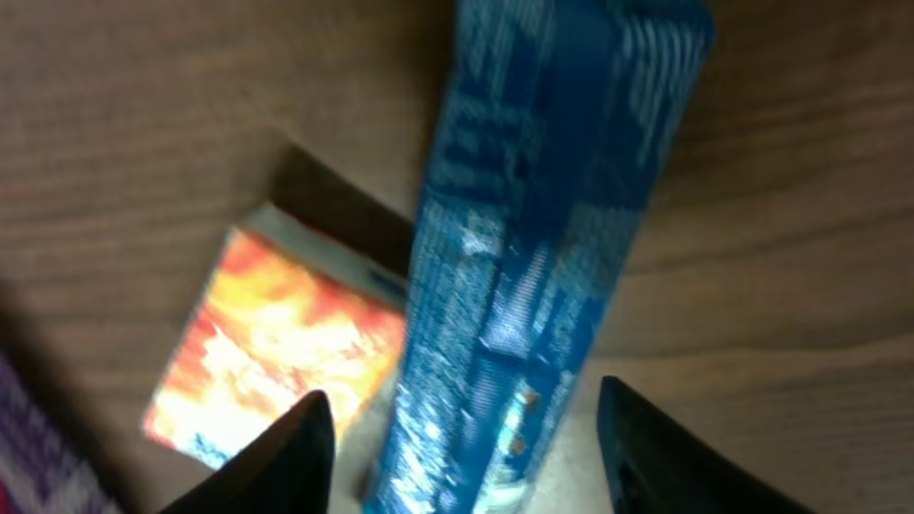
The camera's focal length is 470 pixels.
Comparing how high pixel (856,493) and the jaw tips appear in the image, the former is lower.
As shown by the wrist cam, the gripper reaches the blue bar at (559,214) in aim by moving up.
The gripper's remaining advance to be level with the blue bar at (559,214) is 0.7 in.
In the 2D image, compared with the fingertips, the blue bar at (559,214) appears higher.
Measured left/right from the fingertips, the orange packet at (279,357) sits 1.8 in left.
